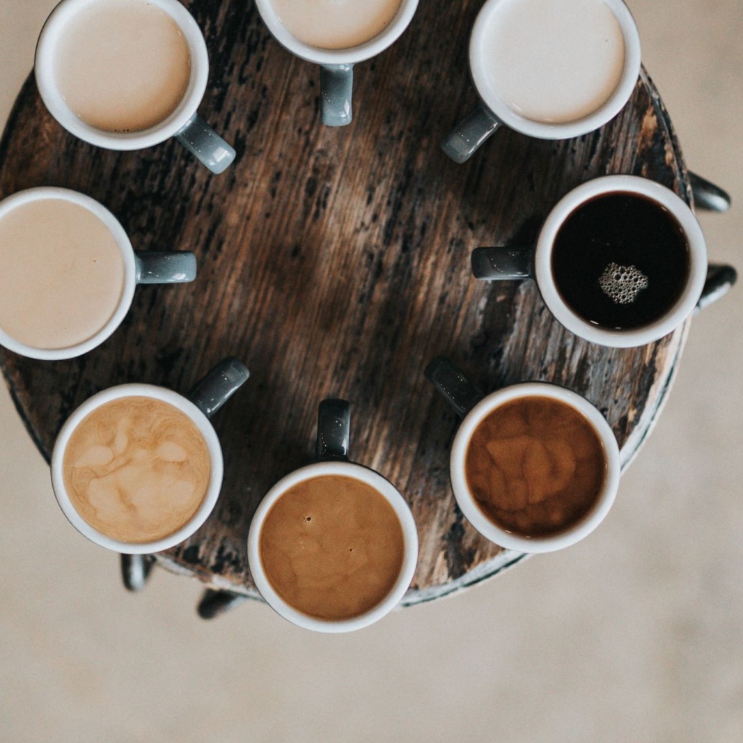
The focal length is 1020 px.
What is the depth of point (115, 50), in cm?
53.0
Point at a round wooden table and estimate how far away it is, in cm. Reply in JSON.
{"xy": [338, 246], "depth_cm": 56.4}
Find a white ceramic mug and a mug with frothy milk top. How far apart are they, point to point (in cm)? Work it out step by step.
White ceramic mug: pixel (545, 276), depth: about 49.8 cm
Mug with frothy milk top: pixel (58, 274), depth: about 52.2 cm
Gap in the image plane: about 24.5 cm
Depth gap = 52.2 - 49.8 = 2.4 cm
Total distance = sqrt(gap in the image plane^2 + depth gap^2) = sqrt(24.5^2 + 2.4^2) = 24.6 cm
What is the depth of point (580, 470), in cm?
51.3
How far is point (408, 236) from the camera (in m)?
0.563
